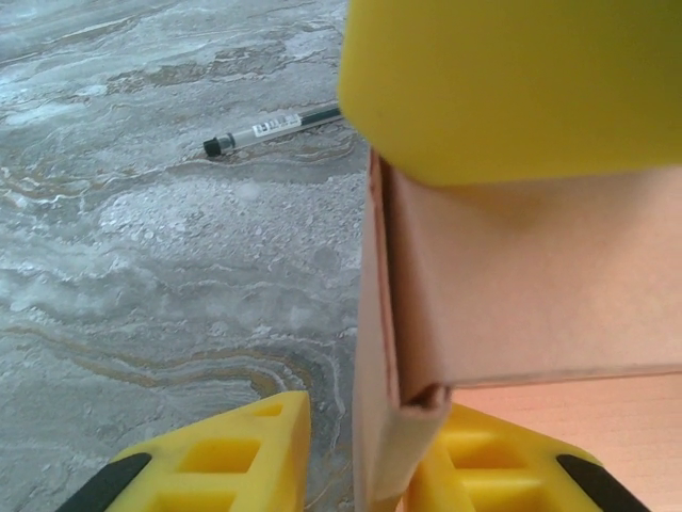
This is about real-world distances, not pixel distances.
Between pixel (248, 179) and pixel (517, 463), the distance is 0.172 m.
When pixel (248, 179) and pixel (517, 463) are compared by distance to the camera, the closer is pixel (517, 463).
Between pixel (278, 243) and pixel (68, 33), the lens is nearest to pixel (278, 243).
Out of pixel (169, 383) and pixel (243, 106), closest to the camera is pixel (169, 383).
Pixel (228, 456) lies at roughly 0.072 m from the camera.
